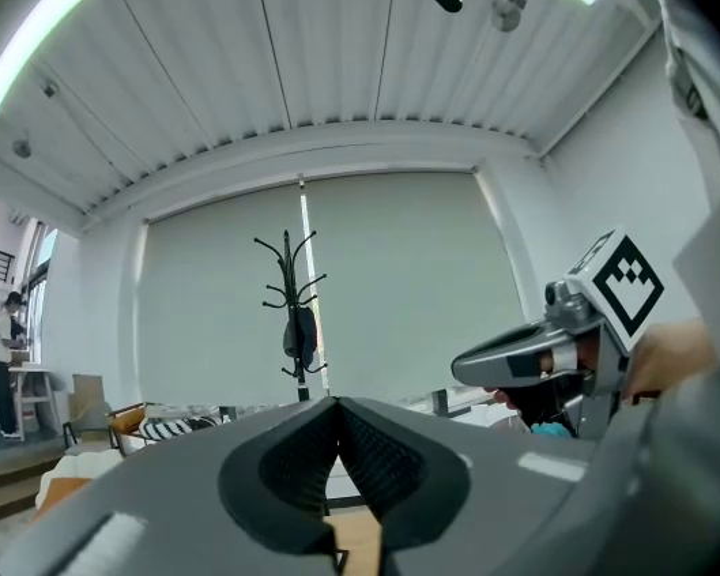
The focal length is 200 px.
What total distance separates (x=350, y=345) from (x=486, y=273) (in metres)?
1.311

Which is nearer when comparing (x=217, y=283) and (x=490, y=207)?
(x=217, y=283)

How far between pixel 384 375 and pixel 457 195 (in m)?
1.770

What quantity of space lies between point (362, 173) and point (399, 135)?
19.08 inches

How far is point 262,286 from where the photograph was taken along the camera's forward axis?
146.3cm

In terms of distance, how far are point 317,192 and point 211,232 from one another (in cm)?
102.2

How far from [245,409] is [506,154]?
3.676m

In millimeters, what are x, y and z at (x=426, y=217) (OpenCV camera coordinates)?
(586, -620, 1732)

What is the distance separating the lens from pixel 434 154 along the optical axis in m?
1.786

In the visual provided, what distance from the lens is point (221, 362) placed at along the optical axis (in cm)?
129.7

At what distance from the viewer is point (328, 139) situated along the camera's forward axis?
61.13 inches

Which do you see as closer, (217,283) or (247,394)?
(247,394)

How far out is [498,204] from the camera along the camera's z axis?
5.865 ft

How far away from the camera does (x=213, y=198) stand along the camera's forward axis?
5.217 feet

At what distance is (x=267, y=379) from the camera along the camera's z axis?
130.4 cm

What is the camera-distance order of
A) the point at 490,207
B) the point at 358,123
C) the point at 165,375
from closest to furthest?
the point at 165,375, the point at 358,123, the point at 490,207

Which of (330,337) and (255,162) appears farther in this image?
(255,162)

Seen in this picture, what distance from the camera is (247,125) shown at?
135.5 cm

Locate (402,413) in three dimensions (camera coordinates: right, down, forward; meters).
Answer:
(0.019, 0.055, 0.080)

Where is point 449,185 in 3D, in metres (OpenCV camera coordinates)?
(0.896, -1.010, 1.866)

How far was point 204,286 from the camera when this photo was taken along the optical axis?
1.427 m

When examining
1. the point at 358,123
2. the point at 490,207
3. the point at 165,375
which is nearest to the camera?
the point at 165,375

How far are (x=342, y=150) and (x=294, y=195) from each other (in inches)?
23.13
